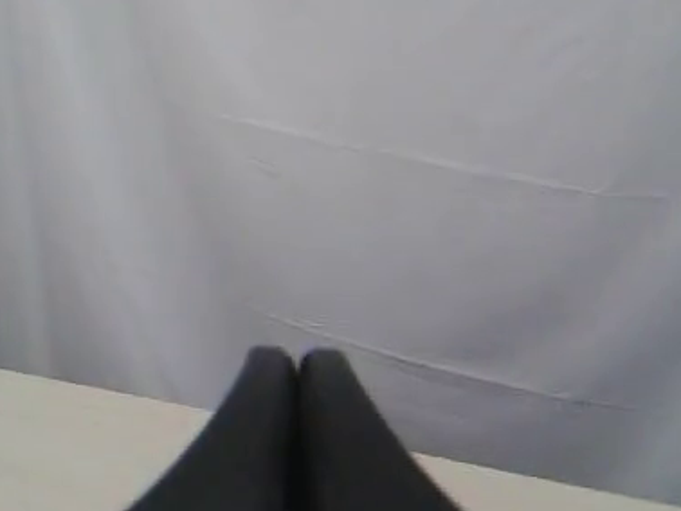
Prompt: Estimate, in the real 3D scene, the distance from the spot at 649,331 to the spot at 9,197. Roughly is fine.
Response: 784 mm.

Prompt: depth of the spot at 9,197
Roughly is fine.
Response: 1093 mm.

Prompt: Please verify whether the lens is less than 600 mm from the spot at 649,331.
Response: No.

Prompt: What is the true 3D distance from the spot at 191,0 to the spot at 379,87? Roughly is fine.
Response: 238 mm.

